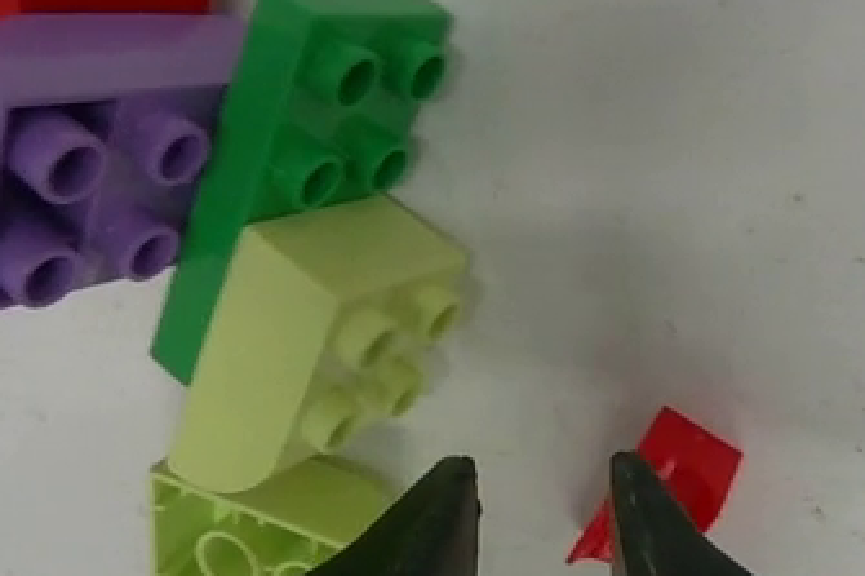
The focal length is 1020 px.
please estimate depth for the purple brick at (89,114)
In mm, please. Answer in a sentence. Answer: Looking through the camera, the purple brick at (89,114) is about 127 mm away.
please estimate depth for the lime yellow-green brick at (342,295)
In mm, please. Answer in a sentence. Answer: Looking through the camera, the lime yellow-green brick at (342,295) is about 140 mm away.
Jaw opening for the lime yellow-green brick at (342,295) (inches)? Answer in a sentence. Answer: In reality, the lime yellow-green brick at (342,295) is 1.3 in wide.
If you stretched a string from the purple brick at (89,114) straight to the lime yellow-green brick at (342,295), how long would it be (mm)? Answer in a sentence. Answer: The vector from the purple brick at (89,114) to the lime yellow-green brick at (342,295) has a length of 39 mm.
